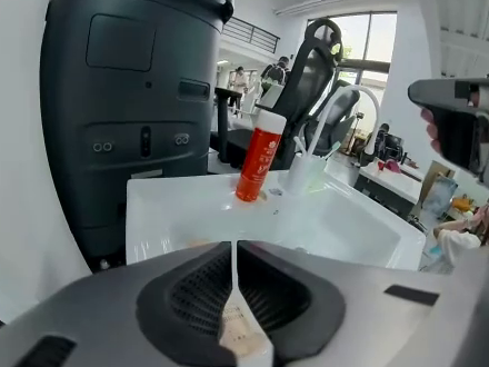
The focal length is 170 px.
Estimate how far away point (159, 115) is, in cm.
43.6
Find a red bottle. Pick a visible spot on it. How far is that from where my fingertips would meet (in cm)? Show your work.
Where the fingertips would meet: pixel (243, 240), depth ≈ 11.0 cm
Red bottle: pixel (261, 160), depth ≈ 35.0 cm
Ahead = object depth - fingertip depth = 35.0 - 11.0 = 24.0 cm
Right of the fingertips ≈ 5.4 cm
Down from the fingertips ≈ -5.8 cm
Distance = √(ahead² + right² + down²) = √(24.0² + 5.4² + (-5.8)²) = 25.3 cm
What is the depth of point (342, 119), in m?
1.312
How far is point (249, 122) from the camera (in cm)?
163.5
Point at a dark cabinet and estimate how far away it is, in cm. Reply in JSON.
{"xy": [138, 87], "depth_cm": 36.8}
